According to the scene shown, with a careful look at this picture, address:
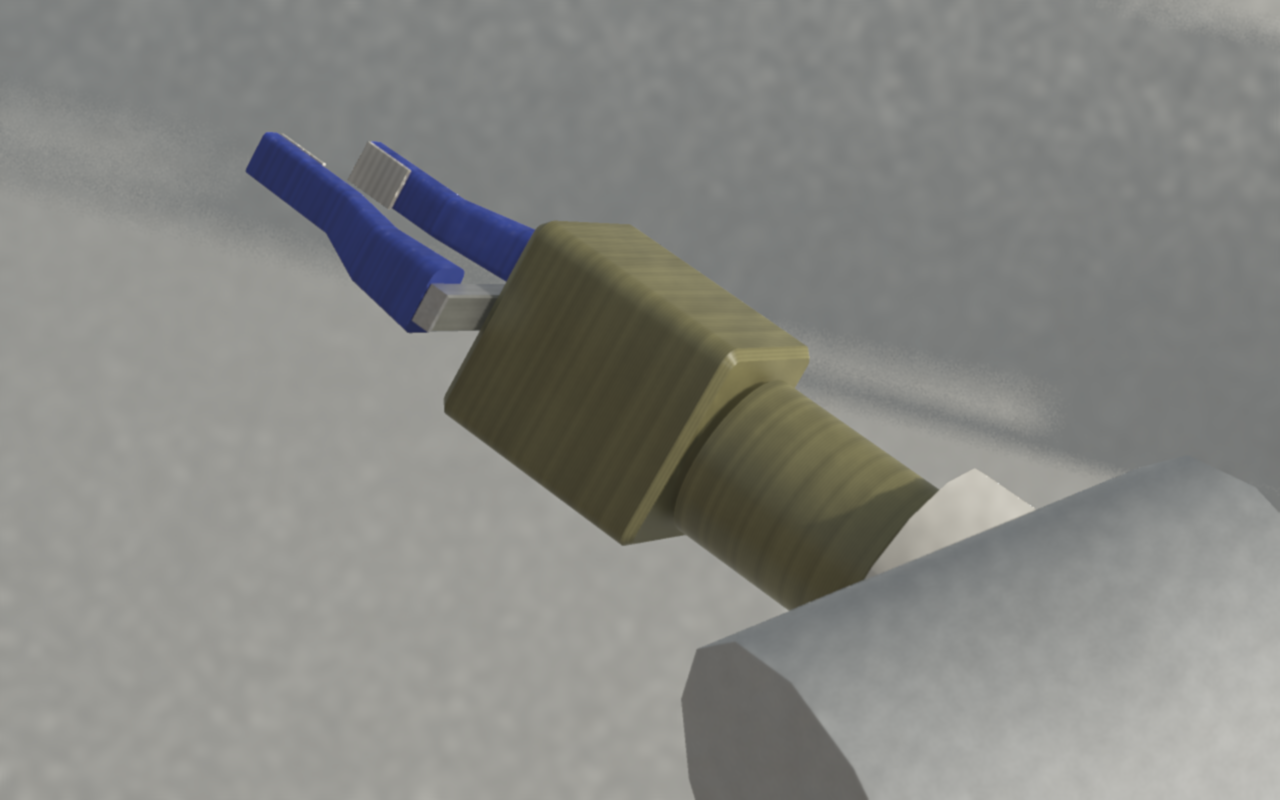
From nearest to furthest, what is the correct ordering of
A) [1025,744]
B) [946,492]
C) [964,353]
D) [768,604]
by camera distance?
[1025,744] → [946,492] → [768,604] → [964,353]

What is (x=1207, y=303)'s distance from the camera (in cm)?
115.7

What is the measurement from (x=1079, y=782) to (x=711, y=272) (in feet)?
2.46

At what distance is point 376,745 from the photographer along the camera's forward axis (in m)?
0.99

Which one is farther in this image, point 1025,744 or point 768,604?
point 768,604

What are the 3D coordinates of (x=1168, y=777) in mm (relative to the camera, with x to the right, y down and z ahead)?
(80, 57, 429)

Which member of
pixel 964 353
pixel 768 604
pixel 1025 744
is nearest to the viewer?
pixel 1025 744

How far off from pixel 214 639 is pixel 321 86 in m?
0.32

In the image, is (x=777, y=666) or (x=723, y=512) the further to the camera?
(x=723, y=512)

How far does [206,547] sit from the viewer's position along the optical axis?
3.455ft

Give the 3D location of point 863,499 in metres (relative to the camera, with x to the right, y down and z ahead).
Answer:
(0.051, 0.023, 0.639)

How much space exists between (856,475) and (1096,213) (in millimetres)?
578

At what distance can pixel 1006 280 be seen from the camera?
3.821ft

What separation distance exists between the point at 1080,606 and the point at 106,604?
2.134ft

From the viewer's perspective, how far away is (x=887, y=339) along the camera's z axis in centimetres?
113.9

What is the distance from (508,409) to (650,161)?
55.4cm

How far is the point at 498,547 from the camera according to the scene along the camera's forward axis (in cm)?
105.6

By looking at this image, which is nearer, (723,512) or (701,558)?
(723,512)

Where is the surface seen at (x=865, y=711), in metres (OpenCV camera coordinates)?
(0.034, 0.047, 0.424)

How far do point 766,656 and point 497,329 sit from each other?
24.7cm

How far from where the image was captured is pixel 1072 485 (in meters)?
1.08

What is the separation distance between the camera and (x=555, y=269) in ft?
2.18

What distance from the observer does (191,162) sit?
1.21 meters
